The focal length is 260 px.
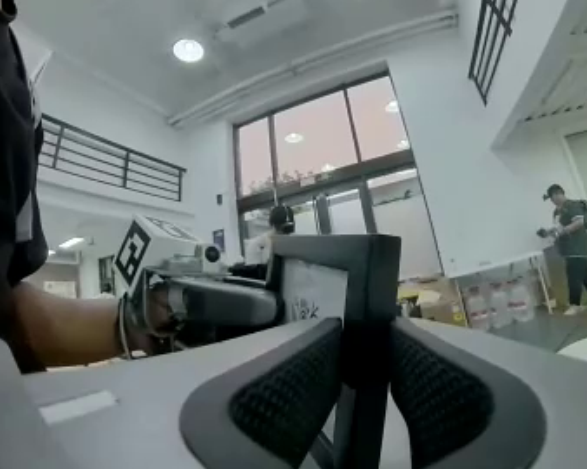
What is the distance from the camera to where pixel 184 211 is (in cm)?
554.2

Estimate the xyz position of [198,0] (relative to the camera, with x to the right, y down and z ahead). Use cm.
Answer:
(-187.6, -385.3, 350.2)

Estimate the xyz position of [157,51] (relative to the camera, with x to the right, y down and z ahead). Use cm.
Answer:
(-294.8, -349.0, 444.5)

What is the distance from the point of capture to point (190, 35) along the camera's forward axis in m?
4.189

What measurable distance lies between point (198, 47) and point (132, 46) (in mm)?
1667

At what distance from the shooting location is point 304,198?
4.735m

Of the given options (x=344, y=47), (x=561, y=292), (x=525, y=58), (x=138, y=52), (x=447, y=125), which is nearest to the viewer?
(x=525, y=58)

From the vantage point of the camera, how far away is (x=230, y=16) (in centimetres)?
316.1

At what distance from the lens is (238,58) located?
4.861m

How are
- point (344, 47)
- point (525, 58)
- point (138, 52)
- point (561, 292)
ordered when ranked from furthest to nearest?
point (138, 52), point (344, 47), point (561, 292), point (525, 58)

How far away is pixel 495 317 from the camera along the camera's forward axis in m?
2.522

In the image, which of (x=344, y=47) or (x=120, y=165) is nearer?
(x=344, y=47)

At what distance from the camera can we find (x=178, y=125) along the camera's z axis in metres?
5.779

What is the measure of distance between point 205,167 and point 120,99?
2.211 m

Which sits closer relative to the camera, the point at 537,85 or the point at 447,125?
the point at 537,85

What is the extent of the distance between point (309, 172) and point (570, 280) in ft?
14.792

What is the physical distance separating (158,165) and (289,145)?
9.051 feet

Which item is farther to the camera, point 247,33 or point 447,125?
point 247,33

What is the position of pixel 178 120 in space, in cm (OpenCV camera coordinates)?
(-269.5, -244.2, 556.6)

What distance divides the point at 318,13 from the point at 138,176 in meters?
4.545

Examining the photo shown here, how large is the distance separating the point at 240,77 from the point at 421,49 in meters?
3.750

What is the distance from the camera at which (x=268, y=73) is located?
14.498 ft

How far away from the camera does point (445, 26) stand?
315.7 centimetres
